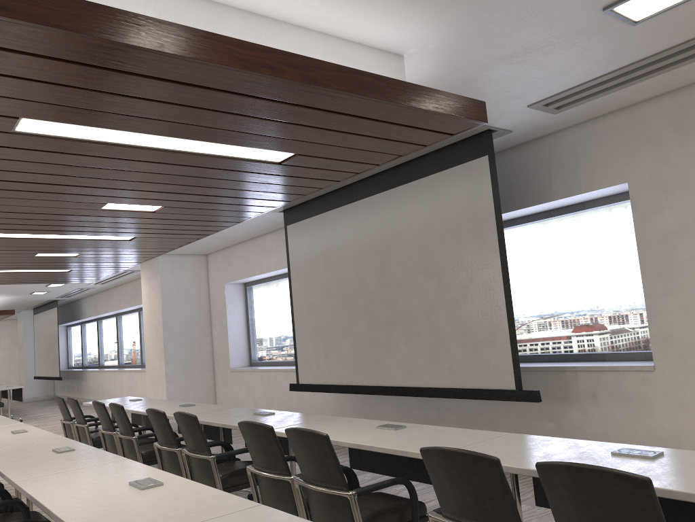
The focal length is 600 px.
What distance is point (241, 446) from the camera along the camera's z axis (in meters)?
7.88

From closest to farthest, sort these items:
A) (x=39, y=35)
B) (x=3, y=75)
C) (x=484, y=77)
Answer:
1. (x=39, y=35)
2. (x=3, y=75)
3. (x=484, y=77)

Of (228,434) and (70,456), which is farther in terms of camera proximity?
(228,434)

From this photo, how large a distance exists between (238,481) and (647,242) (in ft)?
11.5

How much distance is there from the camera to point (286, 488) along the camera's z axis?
329 cm

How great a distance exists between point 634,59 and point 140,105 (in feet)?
9.94

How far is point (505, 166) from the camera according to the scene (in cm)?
563

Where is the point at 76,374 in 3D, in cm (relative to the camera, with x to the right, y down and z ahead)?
(-791, 331, 1756)

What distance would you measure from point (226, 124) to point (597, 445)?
7.59ft

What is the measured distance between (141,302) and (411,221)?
9.26 meters

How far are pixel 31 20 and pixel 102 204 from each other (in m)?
2.65

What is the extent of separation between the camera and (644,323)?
16.5 feet

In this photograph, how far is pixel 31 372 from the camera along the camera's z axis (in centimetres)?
1934

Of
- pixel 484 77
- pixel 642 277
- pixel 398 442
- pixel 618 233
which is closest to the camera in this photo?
pixel 398 442

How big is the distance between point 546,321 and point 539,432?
41.4 inches

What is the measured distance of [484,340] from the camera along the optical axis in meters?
5.04

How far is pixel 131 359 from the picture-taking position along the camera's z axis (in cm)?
1507

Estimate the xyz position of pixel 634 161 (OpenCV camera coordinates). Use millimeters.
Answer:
(2234, -775, 4678)

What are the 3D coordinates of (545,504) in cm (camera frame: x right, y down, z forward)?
(98, 120, 298)

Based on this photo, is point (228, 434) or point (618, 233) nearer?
point (618, 233)

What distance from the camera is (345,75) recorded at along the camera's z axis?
2.74m

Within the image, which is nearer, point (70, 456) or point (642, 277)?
point (70, 456)

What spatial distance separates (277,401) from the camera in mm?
8823
